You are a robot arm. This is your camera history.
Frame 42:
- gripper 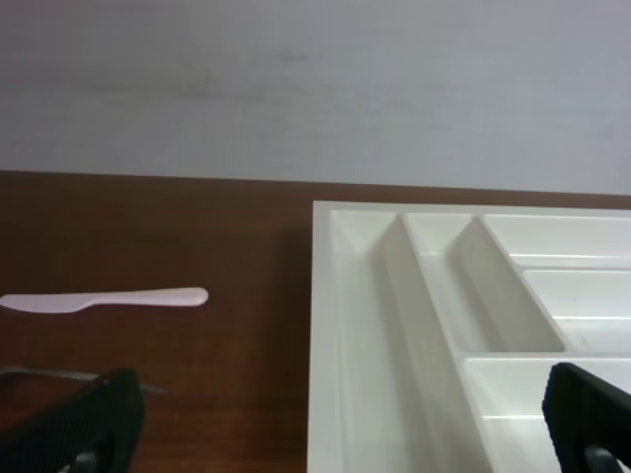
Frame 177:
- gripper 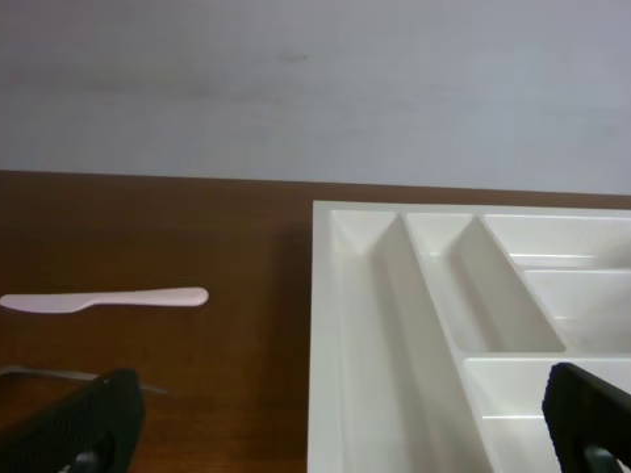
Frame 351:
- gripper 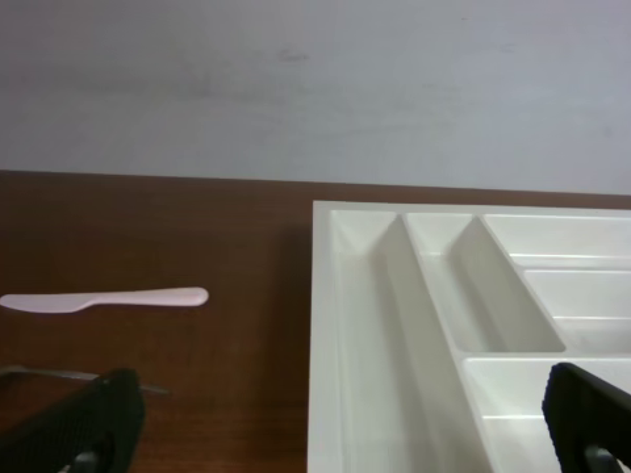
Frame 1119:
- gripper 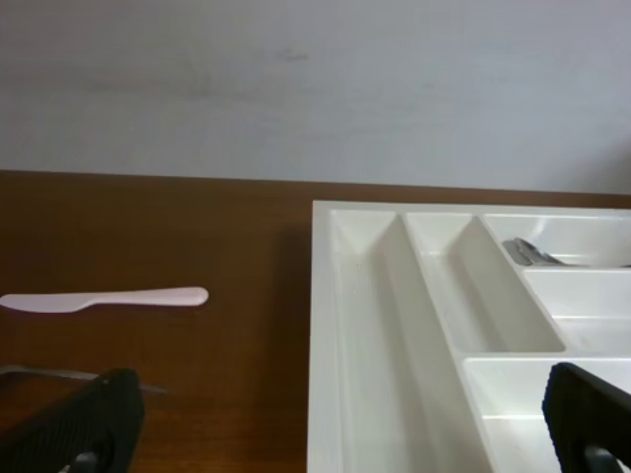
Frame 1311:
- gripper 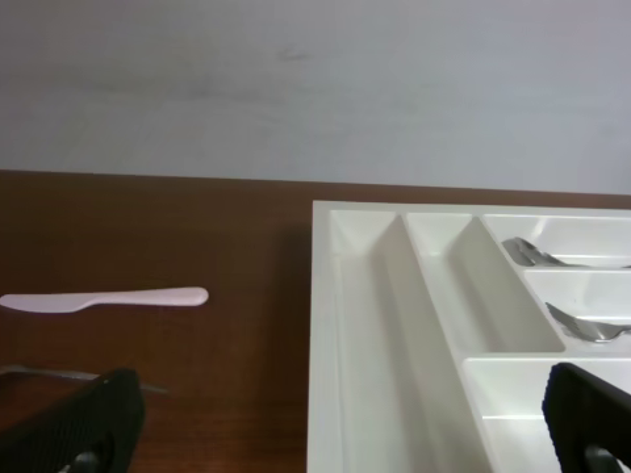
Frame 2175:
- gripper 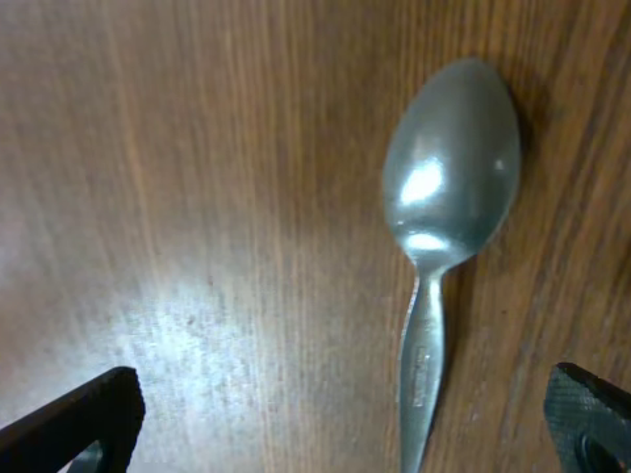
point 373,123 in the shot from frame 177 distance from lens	23.0 inches
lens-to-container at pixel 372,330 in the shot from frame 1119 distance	14.7 inches
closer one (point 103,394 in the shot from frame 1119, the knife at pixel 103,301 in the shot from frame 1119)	point 103,394 in the shot from frame 1119
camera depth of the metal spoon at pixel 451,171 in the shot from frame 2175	3.3 inches
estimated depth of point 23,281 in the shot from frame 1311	15.9 inches
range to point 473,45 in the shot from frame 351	21.0 inches
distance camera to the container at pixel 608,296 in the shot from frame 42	14.4 inches
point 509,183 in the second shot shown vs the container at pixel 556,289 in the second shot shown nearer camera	the container at pixel 556,289 in the second shot shown
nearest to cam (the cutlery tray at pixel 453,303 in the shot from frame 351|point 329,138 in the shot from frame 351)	the cutlery tray at pixel 453,303 in the shot from frame 351
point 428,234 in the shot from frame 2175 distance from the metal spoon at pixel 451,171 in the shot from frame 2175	0.6 inches
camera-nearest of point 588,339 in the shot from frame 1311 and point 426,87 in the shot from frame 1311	point 588,339 in the shot from frame 1311
